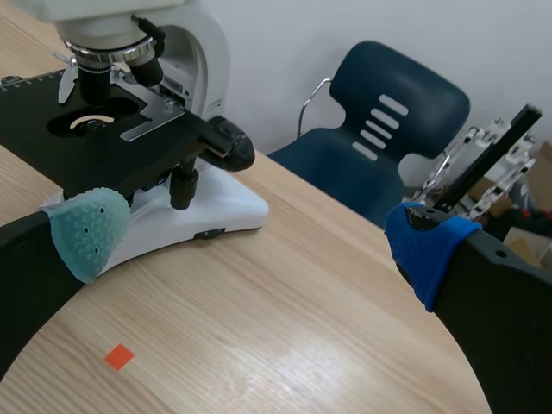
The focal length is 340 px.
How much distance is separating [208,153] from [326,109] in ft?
3.273

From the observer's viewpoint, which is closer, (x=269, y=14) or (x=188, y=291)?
(x=188, y=291)

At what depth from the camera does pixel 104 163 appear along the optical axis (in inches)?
9.60

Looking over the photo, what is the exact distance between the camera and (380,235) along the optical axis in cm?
56.1

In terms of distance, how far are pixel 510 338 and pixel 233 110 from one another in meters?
1.362

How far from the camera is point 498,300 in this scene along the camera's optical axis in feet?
0.239

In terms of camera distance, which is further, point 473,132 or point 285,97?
point 473,132

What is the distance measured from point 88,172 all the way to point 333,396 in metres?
0.325

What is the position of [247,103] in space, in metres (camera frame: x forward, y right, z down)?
(1.326, -0.132, -0.398)

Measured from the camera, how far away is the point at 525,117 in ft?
4.330

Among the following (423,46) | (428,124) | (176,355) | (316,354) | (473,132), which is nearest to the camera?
(176,355)

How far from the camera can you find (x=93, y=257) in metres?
0.098

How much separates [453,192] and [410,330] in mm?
1431

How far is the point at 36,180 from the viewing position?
1.378 ft

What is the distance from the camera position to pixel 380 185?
1215 mm

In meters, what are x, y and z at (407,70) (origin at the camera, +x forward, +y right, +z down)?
(1.065, 0.400, -0.430)

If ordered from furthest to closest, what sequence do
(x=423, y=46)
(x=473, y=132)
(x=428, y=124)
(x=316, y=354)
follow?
(x=473, y=132) → (x=423, y=46) → (x=428, y=124) → (x=316, y=354)

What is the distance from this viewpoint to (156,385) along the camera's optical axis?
1.033ft

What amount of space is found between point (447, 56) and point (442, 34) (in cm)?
9.4

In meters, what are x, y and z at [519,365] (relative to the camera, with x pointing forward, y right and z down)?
(0.068, 0.048, 0.033)

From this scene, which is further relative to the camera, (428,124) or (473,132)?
(473,132)

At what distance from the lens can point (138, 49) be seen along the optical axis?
230mm

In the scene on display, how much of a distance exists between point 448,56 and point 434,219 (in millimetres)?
1410
